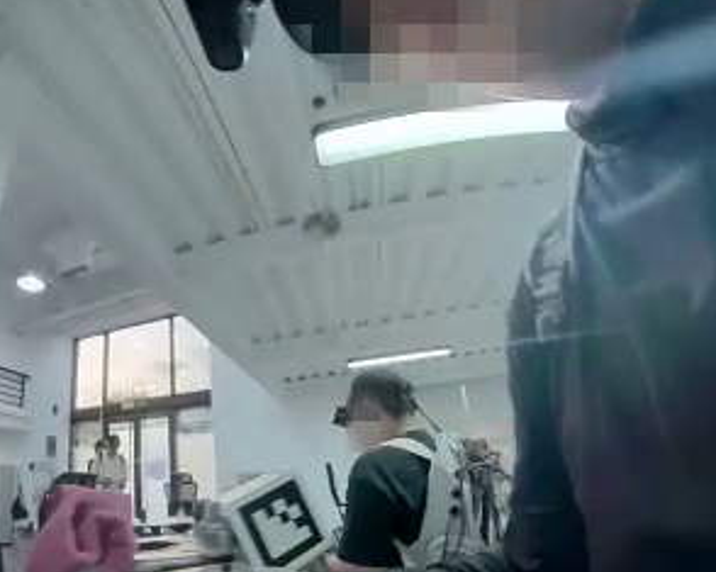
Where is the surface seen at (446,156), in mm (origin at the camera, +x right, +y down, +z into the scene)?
(580, -818, 2504)

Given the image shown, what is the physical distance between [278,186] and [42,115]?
1428mm

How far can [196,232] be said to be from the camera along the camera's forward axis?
244.2cm

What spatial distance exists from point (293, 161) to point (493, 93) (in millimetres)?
1123

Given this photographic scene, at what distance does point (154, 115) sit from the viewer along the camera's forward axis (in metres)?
1.63

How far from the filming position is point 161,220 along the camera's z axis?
7.407ft

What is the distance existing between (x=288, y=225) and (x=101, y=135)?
132.2 cm

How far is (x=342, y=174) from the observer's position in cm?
243.4

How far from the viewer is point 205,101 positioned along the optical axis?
1.67 meters

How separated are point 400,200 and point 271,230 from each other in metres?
0.88

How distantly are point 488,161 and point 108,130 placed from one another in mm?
2287

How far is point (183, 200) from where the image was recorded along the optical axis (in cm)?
223.4

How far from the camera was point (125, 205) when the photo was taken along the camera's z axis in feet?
5.89

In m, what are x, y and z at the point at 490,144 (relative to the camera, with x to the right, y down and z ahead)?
(0.851, -0.888, 2.454)

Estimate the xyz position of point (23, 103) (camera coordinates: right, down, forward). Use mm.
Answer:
(-1206, -840, 1056)

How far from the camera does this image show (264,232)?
8.412 feet

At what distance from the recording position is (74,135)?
1391 millimetres
